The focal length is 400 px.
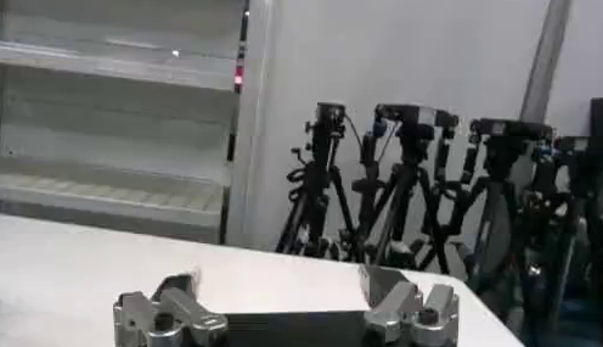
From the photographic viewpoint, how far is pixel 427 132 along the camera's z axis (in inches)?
47.02

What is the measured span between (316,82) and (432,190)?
59.7 centimetres

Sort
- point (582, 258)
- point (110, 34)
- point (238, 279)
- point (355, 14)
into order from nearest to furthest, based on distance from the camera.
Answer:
point (238, 279) < point (582, 258) < point (110, 34) < point (355, 14)

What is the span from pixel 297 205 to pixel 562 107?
3.935ft

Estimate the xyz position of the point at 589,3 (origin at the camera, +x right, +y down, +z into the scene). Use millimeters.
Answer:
(1057, -625, 1584)

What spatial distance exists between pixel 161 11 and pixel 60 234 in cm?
98.9

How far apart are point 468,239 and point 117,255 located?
133.7cm

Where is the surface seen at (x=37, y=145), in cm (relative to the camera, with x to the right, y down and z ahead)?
(-95.8, -10.2, 139.1)

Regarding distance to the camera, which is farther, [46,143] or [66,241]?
[46,143]

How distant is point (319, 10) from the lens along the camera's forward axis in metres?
1.528

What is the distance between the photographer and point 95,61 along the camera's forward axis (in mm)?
994

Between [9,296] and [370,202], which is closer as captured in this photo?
[9,296]

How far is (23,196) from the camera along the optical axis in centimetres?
105.1

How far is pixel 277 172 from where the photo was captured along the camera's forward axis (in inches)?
61.73

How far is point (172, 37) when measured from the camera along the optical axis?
1.382 metres

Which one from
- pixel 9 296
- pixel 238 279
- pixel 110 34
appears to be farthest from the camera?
pixel 110 34

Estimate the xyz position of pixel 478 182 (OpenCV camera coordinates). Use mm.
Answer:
(542, 28, 1278)

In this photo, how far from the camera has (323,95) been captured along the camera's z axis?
5.163 feet

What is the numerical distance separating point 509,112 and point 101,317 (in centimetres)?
166.2

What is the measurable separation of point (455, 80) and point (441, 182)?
1.641 feet

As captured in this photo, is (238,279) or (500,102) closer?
(238,279)

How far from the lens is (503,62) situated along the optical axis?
1.616m

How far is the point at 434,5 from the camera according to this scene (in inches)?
61.54
